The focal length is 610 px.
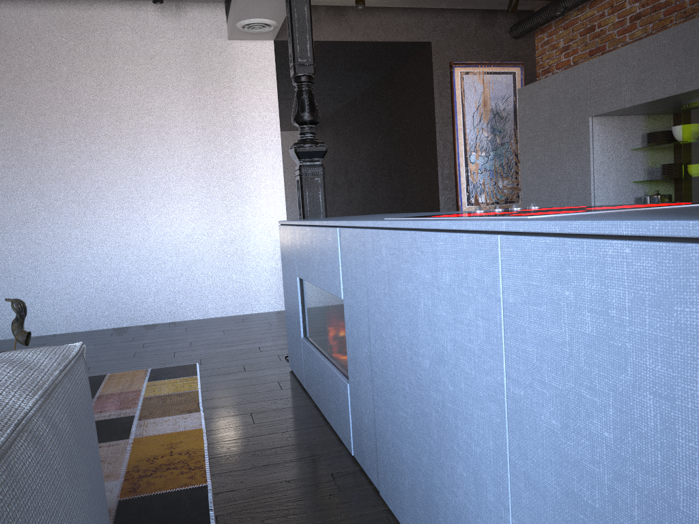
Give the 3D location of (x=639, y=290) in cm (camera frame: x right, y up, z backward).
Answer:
(33, -3, -69)

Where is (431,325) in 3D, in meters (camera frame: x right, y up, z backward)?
(0.18, -0.13, -1.31)

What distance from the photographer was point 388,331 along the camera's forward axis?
160cm

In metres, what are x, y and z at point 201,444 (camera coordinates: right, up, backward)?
(-0.57, -0.69, -2.34)

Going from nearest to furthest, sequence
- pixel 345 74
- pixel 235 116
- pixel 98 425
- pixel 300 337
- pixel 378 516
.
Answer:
pixel 378 516, pixel 98 425, pixel 300 337, pixel 235 116, pixel 345 74

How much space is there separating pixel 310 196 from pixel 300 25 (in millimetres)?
986

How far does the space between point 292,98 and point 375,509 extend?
707 centimetres

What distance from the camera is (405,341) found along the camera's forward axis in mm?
1484

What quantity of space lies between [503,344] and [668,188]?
410cm

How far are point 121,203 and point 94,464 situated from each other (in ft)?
14.6

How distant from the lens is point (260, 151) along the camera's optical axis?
5406 mm

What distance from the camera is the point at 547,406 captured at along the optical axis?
0.90 metres

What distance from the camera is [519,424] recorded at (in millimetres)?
980

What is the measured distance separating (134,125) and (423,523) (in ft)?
14.9

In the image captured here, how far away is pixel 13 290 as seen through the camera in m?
4.97

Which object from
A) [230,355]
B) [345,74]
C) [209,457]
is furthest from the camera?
[345,74]

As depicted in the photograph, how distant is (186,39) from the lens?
204 inches

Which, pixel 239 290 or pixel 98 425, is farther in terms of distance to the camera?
pixel 239 290

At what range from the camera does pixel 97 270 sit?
5124 millimetres

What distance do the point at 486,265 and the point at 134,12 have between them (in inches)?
196

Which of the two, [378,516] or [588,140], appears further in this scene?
[588,140]

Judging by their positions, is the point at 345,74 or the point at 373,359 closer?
the point at 373,359

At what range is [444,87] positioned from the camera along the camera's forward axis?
582 cm
